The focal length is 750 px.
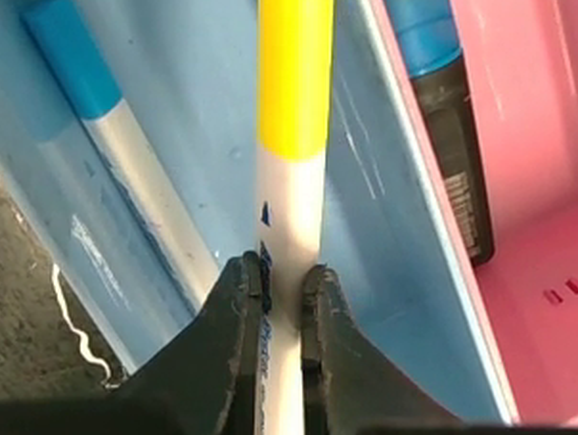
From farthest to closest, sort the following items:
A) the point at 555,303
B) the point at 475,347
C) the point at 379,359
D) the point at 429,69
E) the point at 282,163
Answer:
1. the point at 555,303
2. the point at 429,69
3. the point at 475,347
4. the point at 282,163
5. the point at 379,359

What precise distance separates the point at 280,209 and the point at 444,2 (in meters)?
0.093

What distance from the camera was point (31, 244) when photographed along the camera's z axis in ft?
0.714

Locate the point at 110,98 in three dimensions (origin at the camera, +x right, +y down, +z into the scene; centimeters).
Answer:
(-4.5, -3.0, 18.8)

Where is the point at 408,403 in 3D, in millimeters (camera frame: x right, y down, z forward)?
(13, 20, 81)

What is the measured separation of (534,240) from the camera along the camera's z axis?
24.8 cm

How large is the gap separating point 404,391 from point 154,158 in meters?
0.133

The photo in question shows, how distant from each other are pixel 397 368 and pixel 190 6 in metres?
0.132

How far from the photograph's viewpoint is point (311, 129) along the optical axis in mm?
126

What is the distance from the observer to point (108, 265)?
17.7 cm

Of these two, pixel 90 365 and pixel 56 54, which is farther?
pixel 90 365

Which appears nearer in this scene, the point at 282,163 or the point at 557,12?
the point at 282,163

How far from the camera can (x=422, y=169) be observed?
5.95 inches

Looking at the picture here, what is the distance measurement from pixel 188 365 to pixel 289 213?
0.048 m

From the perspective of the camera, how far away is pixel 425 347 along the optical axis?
0.239 meters

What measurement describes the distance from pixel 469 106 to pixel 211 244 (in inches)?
3.38

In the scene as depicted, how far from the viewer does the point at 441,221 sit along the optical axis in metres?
0.159

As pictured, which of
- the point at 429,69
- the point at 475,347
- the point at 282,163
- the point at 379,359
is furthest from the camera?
the point at 429,69

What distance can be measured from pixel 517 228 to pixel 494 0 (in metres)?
0.078

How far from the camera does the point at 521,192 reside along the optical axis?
244 mm

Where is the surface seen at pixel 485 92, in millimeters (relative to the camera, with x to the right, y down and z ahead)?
(60, -38, 224)

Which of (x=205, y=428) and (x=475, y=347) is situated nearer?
(x=205, y=428)

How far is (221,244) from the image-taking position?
0.742 ft
